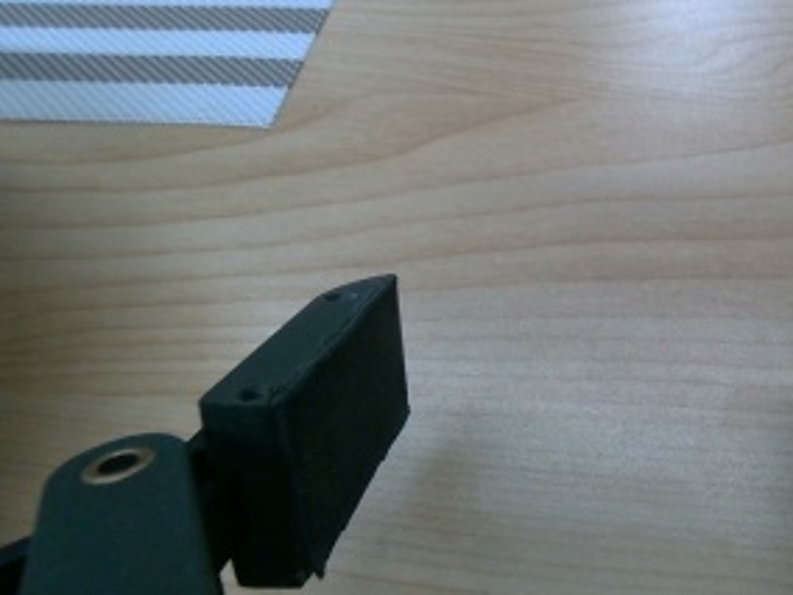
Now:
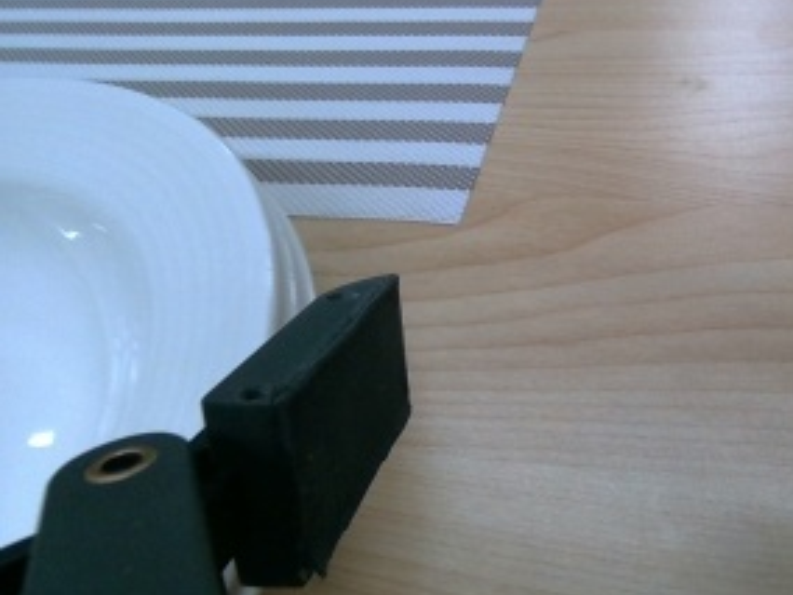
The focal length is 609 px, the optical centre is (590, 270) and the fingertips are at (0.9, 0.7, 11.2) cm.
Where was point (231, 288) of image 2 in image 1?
out of view
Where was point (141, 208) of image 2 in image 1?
out of view
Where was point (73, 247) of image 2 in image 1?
out of view
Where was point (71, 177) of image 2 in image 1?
out of view
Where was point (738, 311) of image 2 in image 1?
[595, 221]
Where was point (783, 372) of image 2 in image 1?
[640, 293]
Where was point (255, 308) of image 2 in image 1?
out of view
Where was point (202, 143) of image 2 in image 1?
out of view
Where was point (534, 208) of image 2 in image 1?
[365, 106]
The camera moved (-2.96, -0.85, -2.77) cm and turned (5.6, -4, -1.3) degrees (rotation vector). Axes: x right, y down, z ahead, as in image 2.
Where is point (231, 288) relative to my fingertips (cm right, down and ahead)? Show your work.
In image 1: out of view, so can't triangulate
Depth by eye ≈ 12.1 cm
Right of the camera = (x - centre x) × depth / focal length = (231 - 590) × 12.1 / 609 = -7.1 cm
Down from the camera = (y - centre y) × depth / focal length = (288 - 270) × 12.1 / 609 = 0.4 cm
From the fingertips = (right, down, depth) - fingertips = (-7.1, 0.4, 12.1) - (0.9, 0.7, 11.2) = (-8.0, -0.3, 0.9) cm
Is that point where the fingertips would close? no
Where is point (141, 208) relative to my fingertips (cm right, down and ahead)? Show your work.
In image 1: out of view, so can't triangulate
Depth by eye ≈ 13.4 cm
Right of the camera = (x - centre x) × depth / focal length = (141 - 590) × 13.4 / 609 = -9.9 cm
Down from the camera = (y - centre y) × depth / focal length = (208 - 270) × 13.4 / 609 = -1.4 cm
From the fingertips = (right, down, depth) - fingertips = (-9.9, -1.4, 13.4) - (0.9, 0.7, 11.2) = (-10.8, -2.1, 2.2) cm
Is that point where the fingertips would close? no
